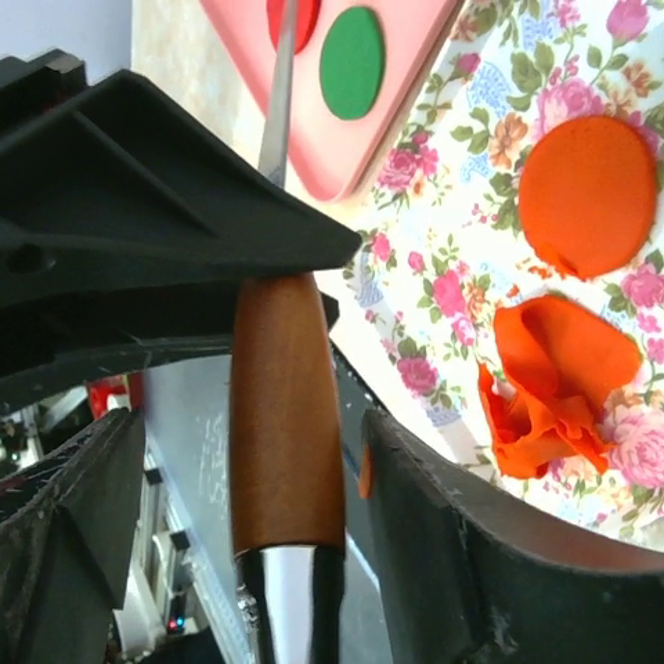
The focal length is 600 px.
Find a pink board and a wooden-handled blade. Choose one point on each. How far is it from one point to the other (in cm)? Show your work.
Pink board: at (332, 144), depth ≈ 39.6 cm
Wooden-handled blade: at (288, 508), depth ≈ 11.3 cm
Gap in the image plane ≈ 16.4 cm
Depth gap = 39.6 − 11.3 = 28.3 cm
Distance = √(gap in the image plane² + depth gap²) = √(16.4² + 28.3²) = 32.7 cm
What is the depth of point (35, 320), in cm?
16.5
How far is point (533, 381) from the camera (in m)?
0.267
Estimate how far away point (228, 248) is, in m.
0.146
